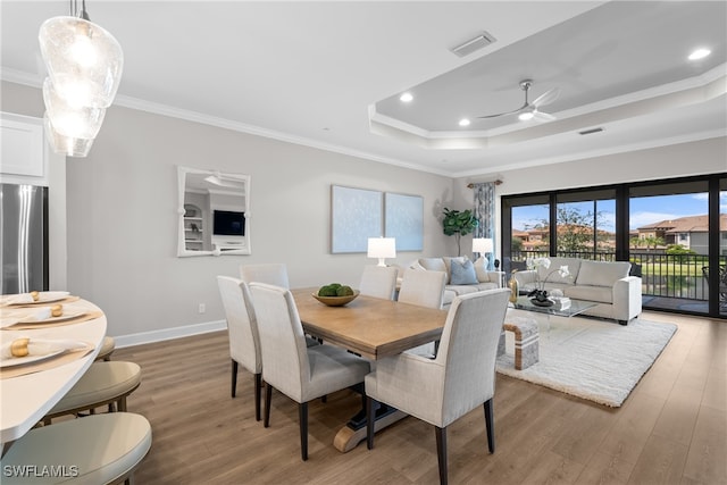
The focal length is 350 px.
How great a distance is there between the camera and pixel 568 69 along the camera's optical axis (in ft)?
11.6

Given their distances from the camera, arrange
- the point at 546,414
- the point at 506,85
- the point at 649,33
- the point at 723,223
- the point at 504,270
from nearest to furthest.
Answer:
the point at 546,414 → the point at 649,33 → the point at 506,85 → the point at 723,223 → the point at 504,270

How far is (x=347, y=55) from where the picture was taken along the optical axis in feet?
9.63

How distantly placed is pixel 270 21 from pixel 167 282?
3.07 metres

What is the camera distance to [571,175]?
6.23 m

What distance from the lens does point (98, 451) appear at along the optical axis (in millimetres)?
1073

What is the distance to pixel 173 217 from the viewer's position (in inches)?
163

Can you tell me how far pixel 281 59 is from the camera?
3014 millimetres

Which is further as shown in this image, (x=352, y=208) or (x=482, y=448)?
(x=352, y=208)

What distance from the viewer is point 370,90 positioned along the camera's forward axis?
11.9ft

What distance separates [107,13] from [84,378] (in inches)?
94.1

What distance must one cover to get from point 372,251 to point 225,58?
9.05ft

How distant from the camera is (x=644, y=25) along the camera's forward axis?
9.11ft

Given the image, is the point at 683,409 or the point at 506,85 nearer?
the point at 683,409

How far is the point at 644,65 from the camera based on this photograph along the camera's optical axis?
3.46m

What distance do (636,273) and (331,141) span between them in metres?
5.11

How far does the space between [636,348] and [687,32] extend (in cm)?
298

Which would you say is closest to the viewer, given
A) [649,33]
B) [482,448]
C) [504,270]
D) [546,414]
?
[482,448]

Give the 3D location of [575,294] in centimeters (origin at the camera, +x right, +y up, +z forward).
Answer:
(317, -78, 520)

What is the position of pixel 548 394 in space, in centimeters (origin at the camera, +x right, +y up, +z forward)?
(145, -119, 272)

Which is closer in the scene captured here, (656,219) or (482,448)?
(482,448)

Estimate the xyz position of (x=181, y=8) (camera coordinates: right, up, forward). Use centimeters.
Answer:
(-124, 159, 236)

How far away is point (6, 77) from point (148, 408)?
3.33 m
